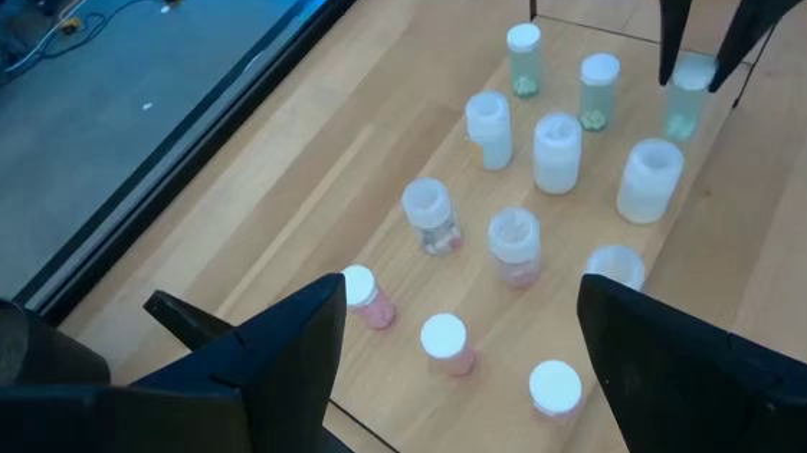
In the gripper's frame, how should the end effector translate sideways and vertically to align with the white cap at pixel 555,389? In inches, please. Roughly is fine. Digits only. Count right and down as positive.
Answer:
[2, 4]
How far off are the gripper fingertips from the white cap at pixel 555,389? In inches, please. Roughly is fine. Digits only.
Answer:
6
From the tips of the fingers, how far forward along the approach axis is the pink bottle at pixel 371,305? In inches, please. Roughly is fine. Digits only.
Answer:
7
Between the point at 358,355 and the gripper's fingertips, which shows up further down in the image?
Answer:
the point at 358,355
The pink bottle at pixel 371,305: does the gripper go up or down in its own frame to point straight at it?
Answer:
down
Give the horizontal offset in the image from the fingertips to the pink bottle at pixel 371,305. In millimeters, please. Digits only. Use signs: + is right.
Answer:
-41
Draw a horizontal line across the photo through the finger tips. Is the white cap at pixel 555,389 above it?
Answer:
no
